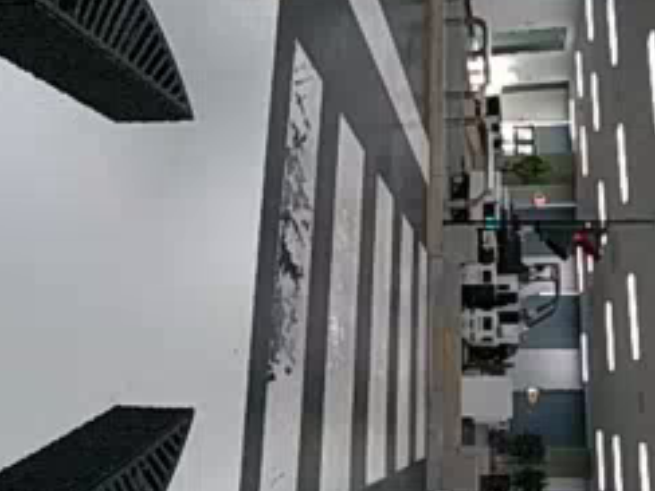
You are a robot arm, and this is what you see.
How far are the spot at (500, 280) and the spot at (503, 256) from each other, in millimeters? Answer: approx. 434 millimeters
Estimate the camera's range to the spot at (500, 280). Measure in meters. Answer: approx. 9.624 meters
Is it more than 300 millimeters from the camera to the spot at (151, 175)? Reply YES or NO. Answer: YES
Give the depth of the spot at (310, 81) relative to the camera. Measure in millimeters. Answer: approx. 3076 millimeters
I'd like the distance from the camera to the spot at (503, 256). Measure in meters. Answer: approx. 9.744 meters
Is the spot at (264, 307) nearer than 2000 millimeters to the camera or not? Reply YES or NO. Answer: NO
